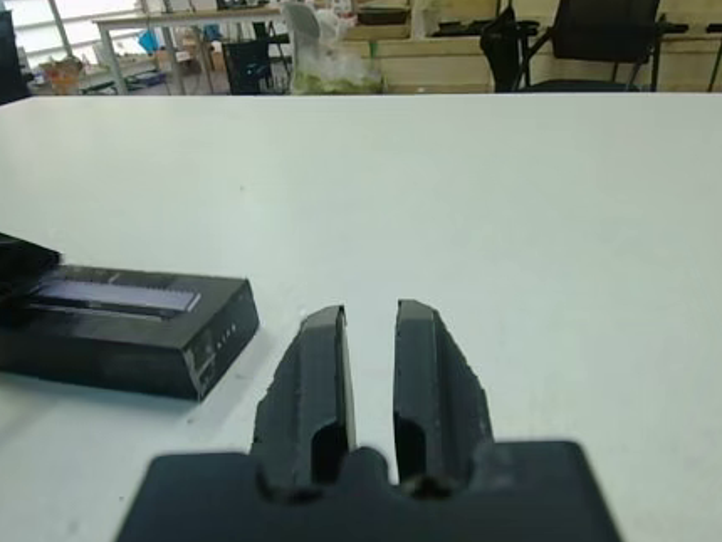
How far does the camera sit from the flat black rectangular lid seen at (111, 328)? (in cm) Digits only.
20.1
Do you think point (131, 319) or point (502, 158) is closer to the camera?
point (131, 319)
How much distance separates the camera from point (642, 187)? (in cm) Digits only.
35.6
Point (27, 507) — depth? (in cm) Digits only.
15.5
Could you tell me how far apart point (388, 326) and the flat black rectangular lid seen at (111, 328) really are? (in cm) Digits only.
11.6
